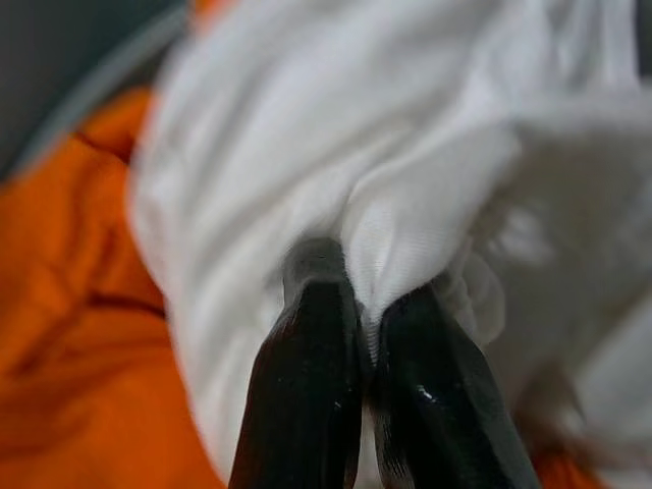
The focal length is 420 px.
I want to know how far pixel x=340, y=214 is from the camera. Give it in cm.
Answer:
The estimated depth of pixel x=340, y=214 from the camera is 9.2 centimeters.
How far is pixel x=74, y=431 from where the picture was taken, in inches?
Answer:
The z-distance from the camera to pixel x=74, y=431 is 5.0 inches.
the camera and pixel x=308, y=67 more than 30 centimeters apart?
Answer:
no
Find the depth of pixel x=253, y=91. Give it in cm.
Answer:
The distance from the camera to pixel x=253, y=91 is 12.1 centimeters.
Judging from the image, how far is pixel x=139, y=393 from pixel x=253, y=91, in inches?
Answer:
The real-world distance between pixel x=139, y=393 and pixel x=253, y=91 is approximately 4.1 inches.
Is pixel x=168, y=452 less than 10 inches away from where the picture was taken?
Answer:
yes
